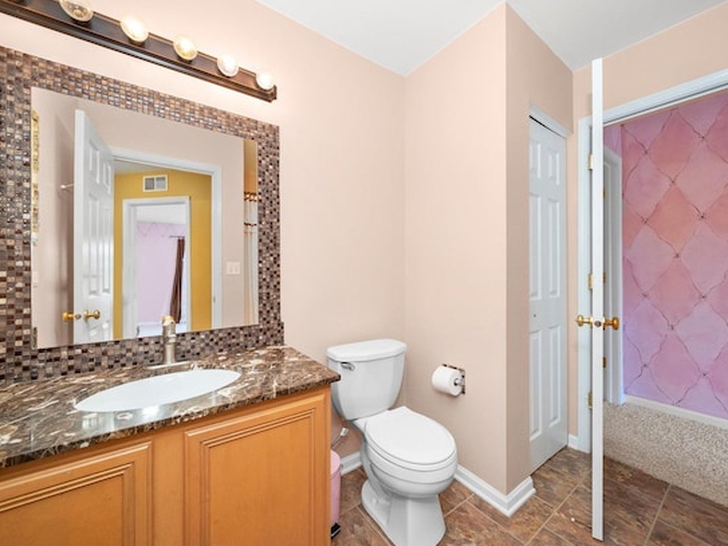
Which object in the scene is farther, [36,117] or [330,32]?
[330,32]

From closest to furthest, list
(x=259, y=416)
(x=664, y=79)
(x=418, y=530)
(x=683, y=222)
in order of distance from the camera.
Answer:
(x=259, y=416) < (x=418, y=530) < (x=664, y=79) < (x=683, y=222)

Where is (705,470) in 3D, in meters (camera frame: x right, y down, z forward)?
(2.04, 1.17, 1.75)

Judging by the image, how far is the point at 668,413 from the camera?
8.07ft

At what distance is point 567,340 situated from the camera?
2.04 m

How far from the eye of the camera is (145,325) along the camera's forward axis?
132 centimetres

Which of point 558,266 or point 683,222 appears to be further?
point 683,222

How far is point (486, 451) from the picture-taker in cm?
161

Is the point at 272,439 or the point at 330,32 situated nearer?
the point at 272,439

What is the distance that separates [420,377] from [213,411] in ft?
4.55

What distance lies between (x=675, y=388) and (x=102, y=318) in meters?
3.84

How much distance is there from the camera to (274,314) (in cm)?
162

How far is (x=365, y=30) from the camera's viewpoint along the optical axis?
1.75m

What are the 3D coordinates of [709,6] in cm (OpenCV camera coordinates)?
(175, -134, 150)

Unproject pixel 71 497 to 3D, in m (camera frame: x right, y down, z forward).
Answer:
(-0.67, 0.52, 0.76)

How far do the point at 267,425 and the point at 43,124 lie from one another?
1295mm

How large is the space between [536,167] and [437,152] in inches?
23.0

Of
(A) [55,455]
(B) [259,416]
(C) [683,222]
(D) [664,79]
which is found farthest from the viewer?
(C) [683,222]

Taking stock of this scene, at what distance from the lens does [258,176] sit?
1.57 meters

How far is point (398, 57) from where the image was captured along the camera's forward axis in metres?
1.96

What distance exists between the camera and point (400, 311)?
6.96ft

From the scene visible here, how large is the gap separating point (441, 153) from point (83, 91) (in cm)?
164

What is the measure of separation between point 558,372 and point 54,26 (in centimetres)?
289
